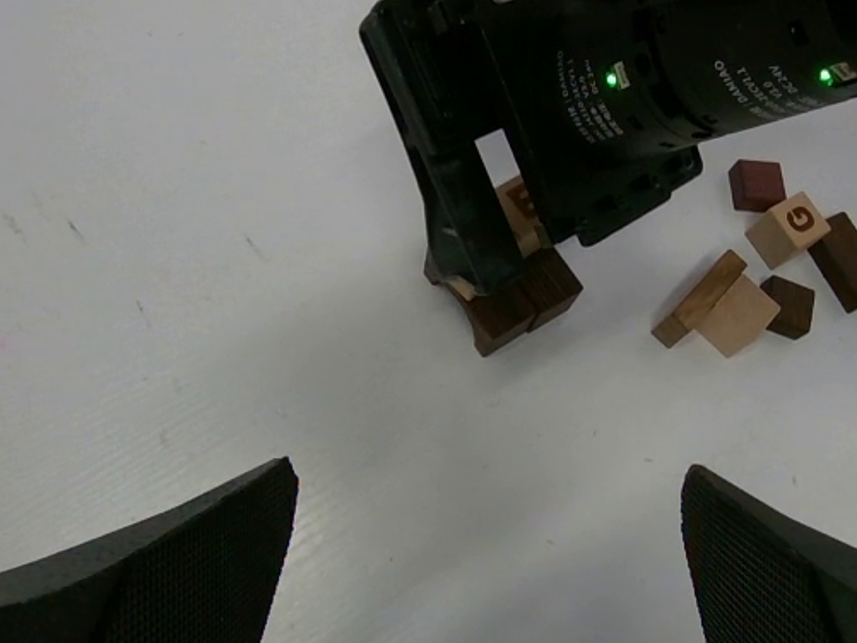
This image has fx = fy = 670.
Operator: How far must the arm move sideways so the gripper is aligned with the dark brown block near <842, 253>?
a. left: 21.0 centimeters
b. right: 21.0 centimeters
Robot: b
Operator: how far in front of the tool tip is the dark brown block near <842, 253>, along the approach
a. 36.6 centimeters
b. 17.7 centimeters
c. 52.6 centimeters
d. 25.4 centimeters
Robot: d
